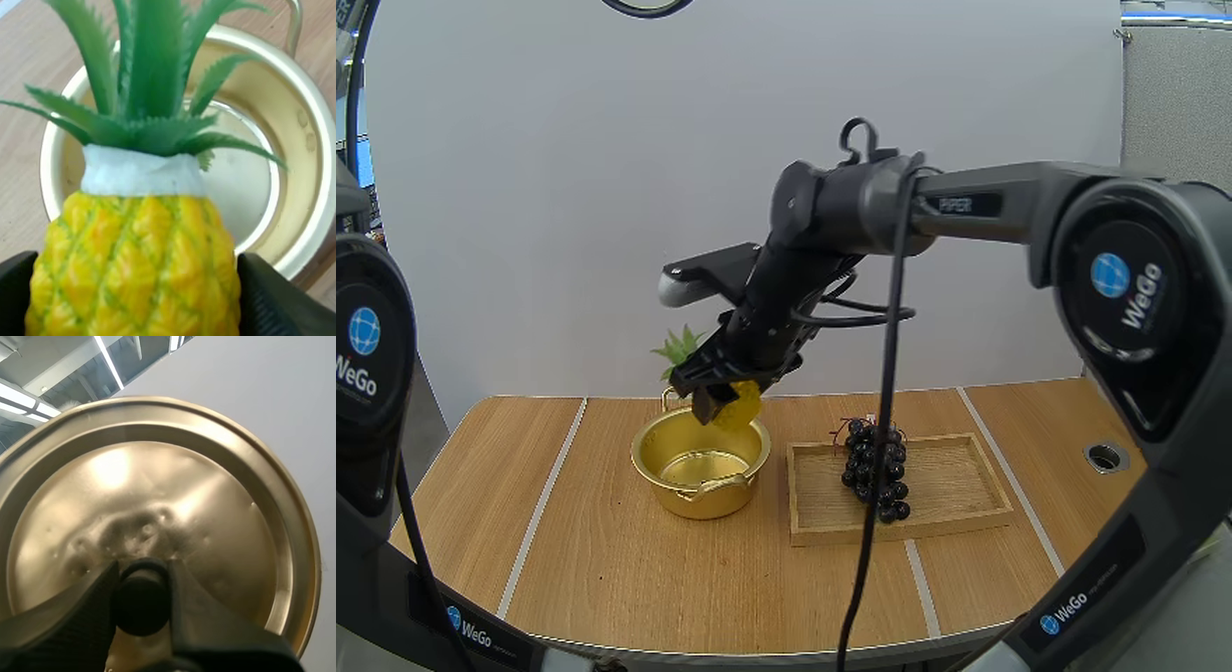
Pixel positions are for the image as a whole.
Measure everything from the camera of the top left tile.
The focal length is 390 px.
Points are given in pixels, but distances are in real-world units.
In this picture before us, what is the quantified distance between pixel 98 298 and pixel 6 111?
256 millimetres

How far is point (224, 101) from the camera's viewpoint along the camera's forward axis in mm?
280

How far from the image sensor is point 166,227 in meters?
0.093

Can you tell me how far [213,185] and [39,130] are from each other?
13.8 cm

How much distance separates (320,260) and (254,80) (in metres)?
0.129

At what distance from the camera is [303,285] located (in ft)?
0.824

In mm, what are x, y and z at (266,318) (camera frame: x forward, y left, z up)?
(89, -23, -35)

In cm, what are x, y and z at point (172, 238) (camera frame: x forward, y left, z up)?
(9.2, -0.1, -1.7)

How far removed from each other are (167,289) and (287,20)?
10.86 inches

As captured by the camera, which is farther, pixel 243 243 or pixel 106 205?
pixel 243 243

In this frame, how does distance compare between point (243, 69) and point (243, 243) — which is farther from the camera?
point (243, 243)

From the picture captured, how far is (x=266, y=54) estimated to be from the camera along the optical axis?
217 mm

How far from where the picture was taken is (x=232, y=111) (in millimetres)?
279

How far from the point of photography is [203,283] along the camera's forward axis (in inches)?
3.58

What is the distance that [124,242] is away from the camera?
0.296ft

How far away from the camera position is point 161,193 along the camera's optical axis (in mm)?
98

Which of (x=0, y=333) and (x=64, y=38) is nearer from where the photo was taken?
(x=0, y=333)
